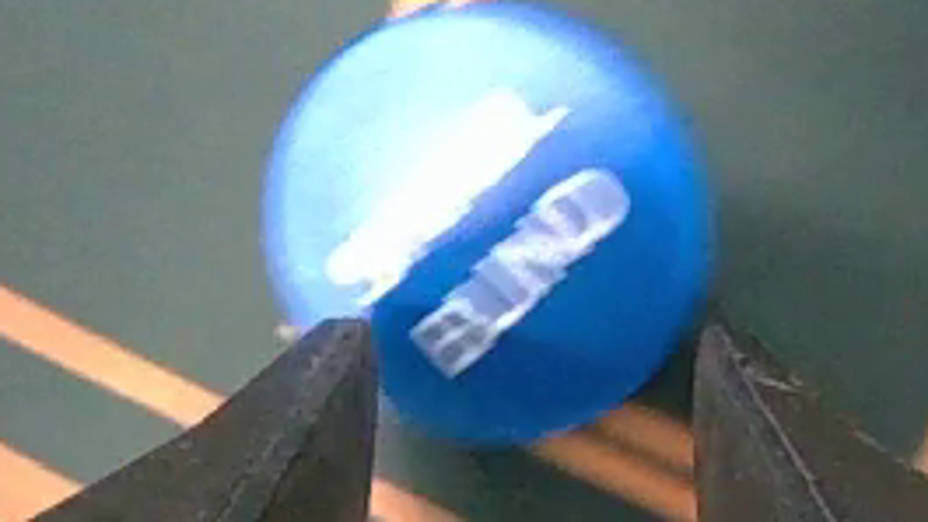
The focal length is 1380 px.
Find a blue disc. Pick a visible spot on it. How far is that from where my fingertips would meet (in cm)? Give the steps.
Where the fingertips would meet: pixel (532, 355), depth ~ 14.9 cm
Blue disc: pixel (485, 183), depth ~ 13.6 cm
Forward = object depth - fingertip depth = 13.6 - 14.9 = -1.3 cm
Right of the fingertips ~ -0.4 cm
Down from the fingertips ~ -1.8 cm
Straight-line distance = sqrt(forward**2 + right**2 + down**2) = sqrt((-1.3)**2 + (-0.4)**2 + (-1.8)**2) = 2.3 cm
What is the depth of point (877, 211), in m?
0.143
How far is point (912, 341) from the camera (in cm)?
14.5
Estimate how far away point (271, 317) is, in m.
0.162
